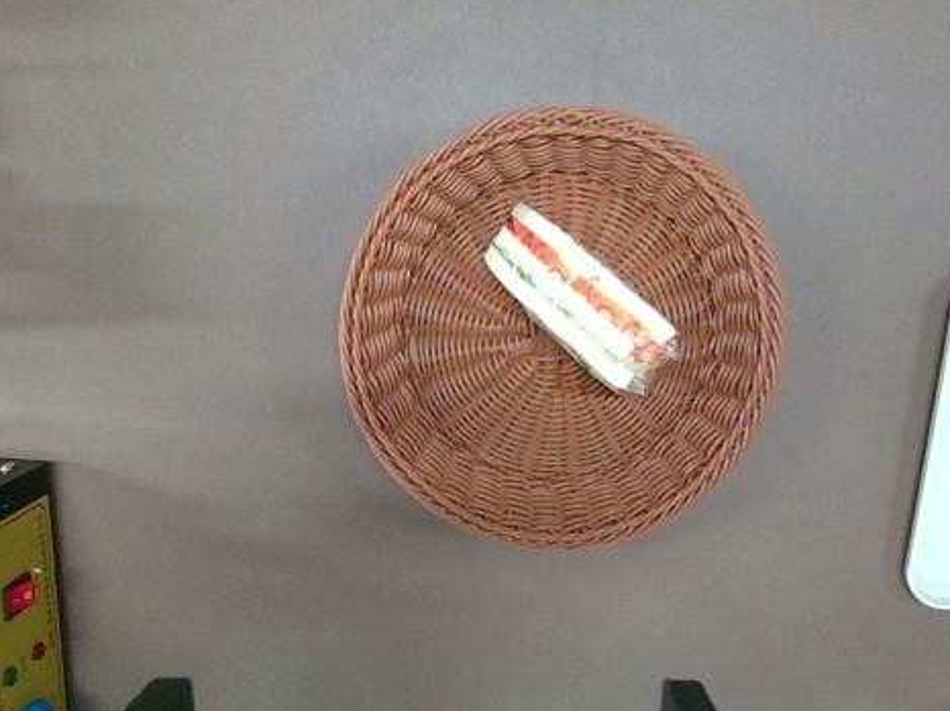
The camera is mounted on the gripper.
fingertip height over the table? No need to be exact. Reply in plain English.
The tips are 0.43 m up.
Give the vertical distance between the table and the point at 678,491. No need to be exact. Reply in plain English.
Its height is 0.05 m.
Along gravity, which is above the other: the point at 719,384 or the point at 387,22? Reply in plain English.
The point at 719,384 is higher.
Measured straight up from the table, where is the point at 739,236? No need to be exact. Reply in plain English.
It's 0.06 m up.
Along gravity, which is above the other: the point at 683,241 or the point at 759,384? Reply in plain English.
The point at 759,384 is higher.
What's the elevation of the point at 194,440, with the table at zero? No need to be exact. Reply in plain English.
Its height is 0.00 m.
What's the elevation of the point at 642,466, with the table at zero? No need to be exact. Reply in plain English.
Its height is 0.02 m.
